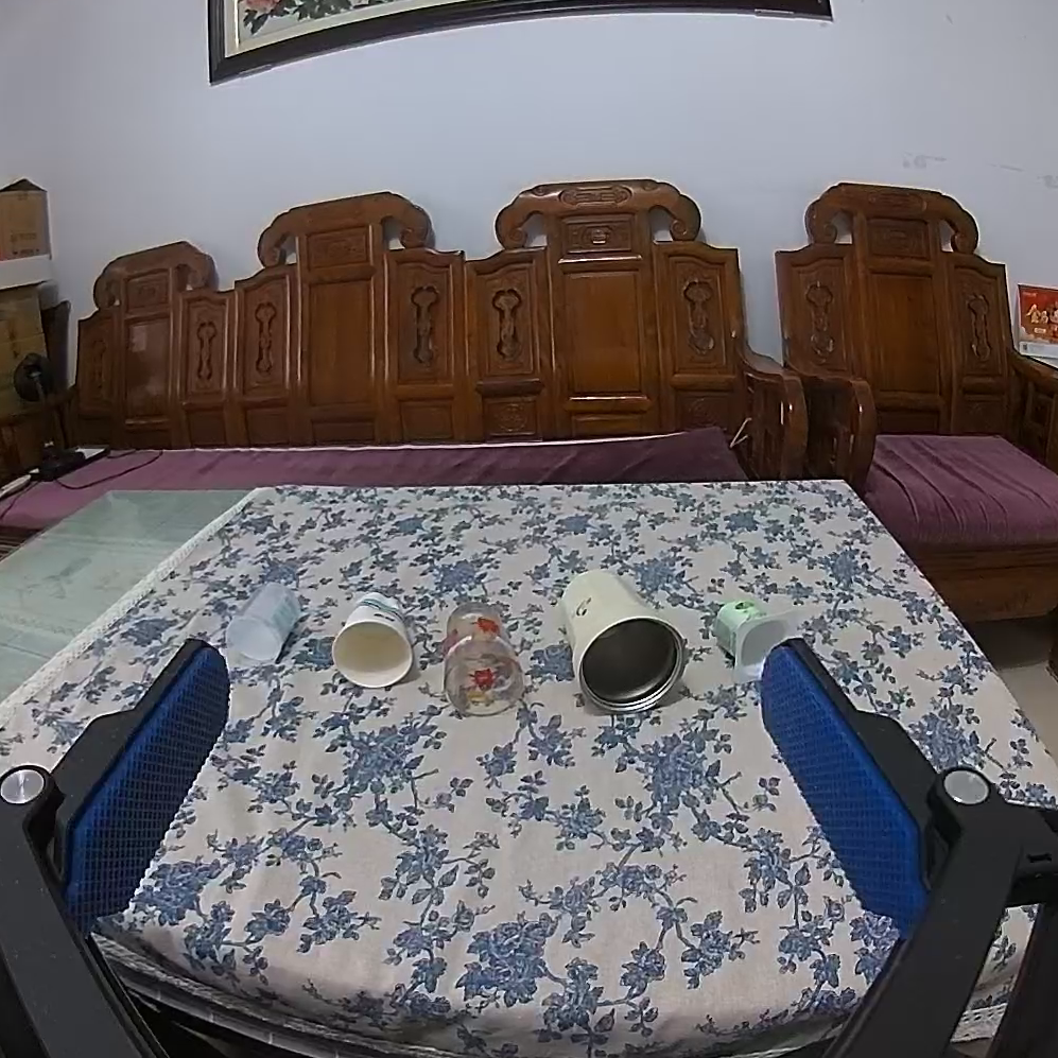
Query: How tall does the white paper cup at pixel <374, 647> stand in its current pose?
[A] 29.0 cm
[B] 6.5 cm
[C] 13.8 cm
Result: B
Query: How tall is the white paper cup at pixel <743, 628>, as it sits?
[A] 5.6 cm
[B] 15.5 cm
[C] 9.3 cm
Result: A
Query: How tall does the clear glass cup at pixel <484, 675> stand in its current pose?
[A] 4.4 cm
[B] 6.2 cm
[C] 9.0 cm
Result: B
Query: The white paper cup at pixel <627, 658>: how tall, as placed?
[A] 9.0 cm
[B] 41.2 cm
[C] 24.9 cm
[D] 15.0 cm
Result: A
